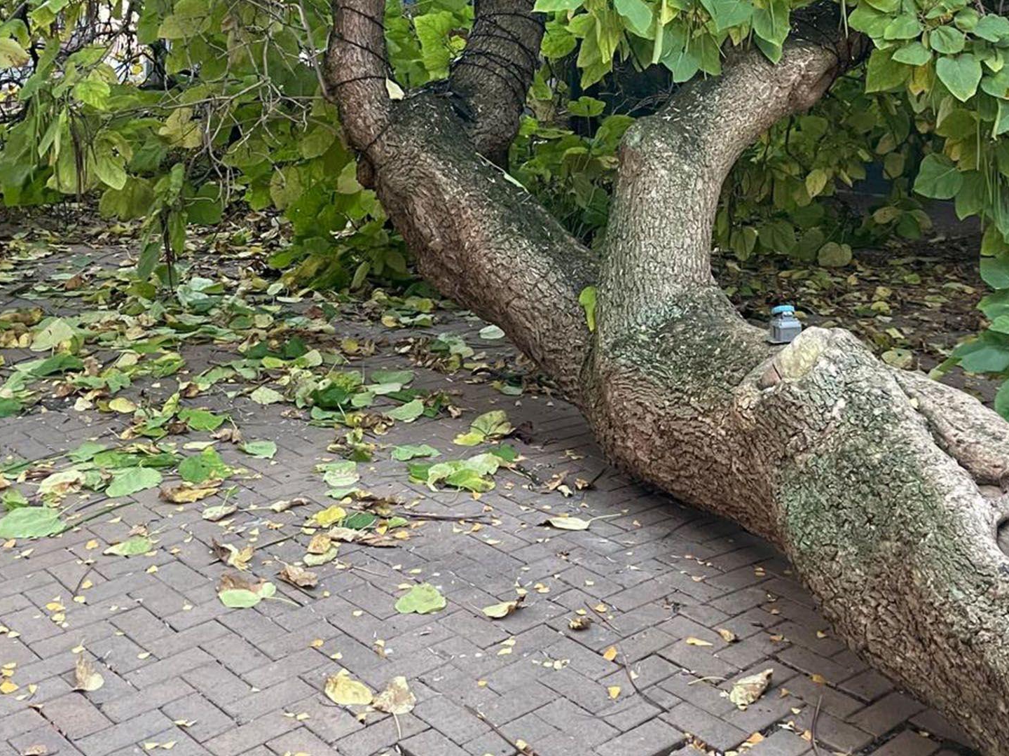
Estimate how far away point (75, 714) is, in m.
2.93
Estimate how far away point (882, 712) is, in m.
2.98
